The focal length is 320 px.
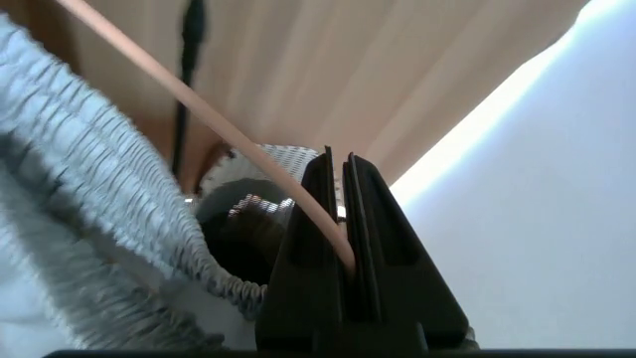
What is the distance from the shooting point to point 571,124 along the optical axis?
0.702 metres

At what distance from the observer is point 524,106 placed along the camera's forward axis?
796 mm

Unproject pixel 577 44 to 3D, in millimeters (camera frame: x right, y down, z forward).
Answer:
(592, -302, 711)

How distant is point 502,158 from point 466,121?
161 mm

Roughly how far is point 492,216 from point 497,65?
1.248 ft

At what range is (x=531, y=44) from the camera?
2.454ft

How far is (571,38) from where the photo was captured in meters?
0.718

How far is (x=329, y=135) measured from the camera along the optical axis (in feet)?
3.126

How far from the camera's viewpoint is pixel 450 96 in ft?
2.864

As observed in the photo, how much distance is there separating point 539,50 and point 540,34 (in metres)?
0.053

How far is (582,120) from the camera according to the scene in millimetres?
687

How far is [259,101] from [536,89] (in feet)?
2.241

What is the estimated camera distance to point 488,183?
2.765 ft

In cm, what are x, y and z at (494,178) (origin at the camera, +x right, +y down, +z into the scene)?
(47.0, -0.2, 83.2)

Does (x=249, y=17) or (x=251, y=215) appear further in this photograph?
(x=251, y=215)

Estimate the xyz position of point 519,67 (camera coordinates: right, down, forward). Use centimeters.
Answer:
(52.4, -28.6, 81.2)

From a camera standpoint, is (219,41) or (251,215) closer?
(219,41)

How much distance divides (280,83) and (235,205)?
41.3 centimetres

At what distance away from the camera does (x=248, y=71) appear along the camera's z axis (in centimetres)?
75.3

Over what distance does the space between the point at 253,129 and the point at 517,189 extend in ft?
2.248
